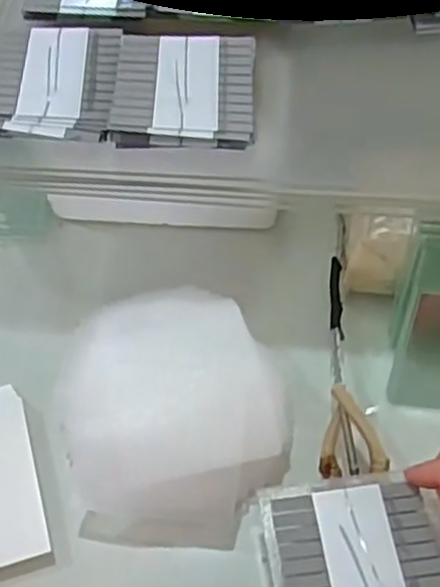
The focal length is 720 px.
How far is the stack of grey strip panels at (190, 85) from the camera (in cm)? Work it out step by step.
Edge pixels: (112, 94), (253, 94)
True size ~ 8.1 cm
Size in pixels = 253 - 112 = 141 px
Distance = focal length * true size / size in pixels = 720 * 8.1 / 141 = 41.4 cm
